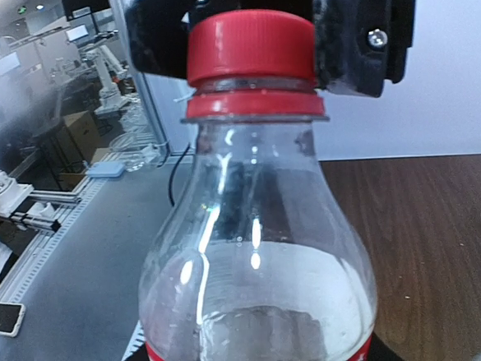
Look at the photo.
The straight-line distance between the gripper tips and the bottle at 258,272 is 4.5 cm.
